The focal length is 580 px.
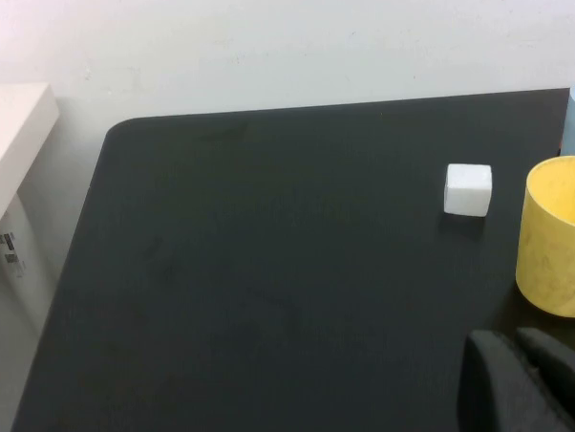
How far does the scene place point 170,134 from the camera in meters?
0.612

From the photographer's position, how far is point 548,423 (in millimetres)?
80

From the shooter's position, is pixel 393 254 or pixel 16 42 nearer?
pixel 393 254

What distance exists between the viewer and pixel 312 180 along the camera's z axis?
53.6 centimetres

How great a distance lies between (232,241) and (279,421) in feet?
0.557

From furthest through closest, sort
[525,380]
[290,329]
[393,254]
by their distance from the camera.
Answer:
[393,254] → [290,329] → [525,380]

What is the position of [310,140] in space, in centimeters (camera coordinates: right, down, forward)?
(2.4, -7.7, 59.2)

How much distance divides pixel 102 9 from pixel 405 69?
0.315m

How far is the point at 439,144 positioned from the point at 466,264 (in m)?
0.171

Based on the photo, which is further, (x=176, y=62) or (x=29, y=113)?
(x=176, y=62)

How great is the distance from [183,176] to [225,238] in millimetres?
105

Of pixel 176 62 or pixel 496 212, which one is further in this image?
pixel 176 62

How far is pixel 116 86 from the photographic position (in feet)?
2.039

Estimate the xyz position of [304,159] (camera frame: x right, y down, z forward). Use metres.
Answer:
(0.016, -0.055, 0.564)

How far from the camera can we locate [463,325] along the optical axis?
393mm

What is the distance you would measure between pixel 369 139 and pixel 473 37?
6.24 inches

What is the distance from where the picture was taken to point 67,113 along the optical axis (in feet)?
2.089

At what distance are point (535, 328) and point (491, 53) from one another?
0.350 meters

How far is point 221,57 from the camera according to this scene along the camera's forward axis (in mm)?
609

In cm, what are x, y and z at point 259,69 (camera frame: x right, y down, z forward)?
(-3.0, -15.6, 62.0)

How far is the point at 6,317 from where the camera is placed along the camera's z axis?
26.24 inches

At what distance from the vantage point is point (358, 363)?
372 mm

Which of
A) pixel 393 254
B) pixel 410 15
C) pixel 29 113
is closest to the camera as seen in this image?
pixel 393 254
